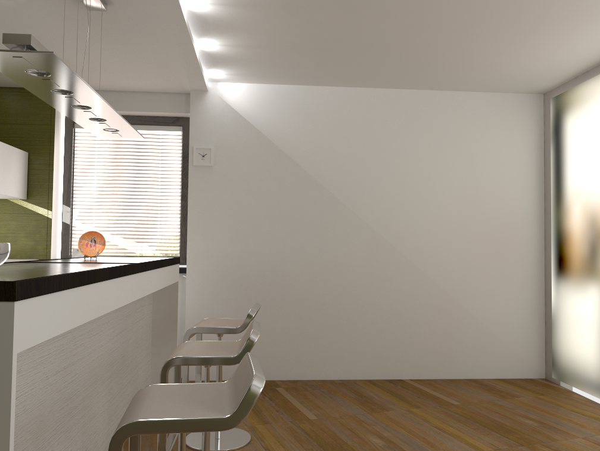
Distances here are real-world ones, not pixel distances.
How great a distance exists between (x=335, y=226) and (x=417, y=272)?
2.96 feet

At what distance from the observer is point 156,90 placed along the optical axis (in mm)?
4919

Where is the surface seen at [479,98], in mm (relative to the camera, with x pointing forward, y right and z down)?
(5127, 1746, -1235)

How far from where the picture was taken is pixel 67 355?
7.81 ft

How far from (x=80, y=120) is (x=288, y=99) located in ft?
7.23

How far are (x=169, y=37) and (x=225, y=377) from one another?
2.94 meters

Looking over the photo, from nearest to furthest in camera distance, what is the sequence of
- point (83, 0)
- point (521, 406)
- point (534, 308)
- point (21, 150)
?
point (83, 0), point (521, 406), point (21, 150), point (534, 308)

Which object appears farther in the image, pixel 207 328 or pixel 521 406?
pixel 521 406

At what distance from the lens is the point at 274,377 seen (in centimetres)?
487

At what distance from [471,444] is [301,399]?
55.8 inches

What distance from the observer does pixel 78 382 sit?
8.31ft

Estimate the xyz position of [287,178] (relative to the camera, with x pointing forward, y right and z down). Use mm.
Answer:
(4948, -117, -444)

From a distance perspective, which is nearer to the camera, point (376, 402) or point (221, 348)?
point (221, 348)

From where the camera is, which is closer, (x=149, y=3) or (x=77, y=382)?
(x=77, y=382)

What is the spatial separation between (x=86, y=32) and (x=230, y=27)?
3.21ft

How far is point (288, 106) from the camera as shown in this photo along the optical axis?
16.3 ft

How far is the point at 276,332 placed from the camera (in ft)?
16.0

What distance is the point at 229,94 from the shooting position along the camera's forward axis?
4.94 meters

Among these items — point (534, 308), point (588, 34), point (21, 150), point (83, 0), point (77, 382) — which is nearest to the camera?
point (77, 382)

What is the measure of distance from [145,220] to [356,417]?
2714mm

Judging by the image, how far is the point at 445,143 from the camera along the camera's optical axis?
5.08m

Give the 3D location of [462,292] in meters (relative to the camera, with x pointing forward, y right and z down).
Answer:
(5.04, 1.54, 0.63)

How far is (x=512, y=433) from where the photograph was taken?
11.7ft
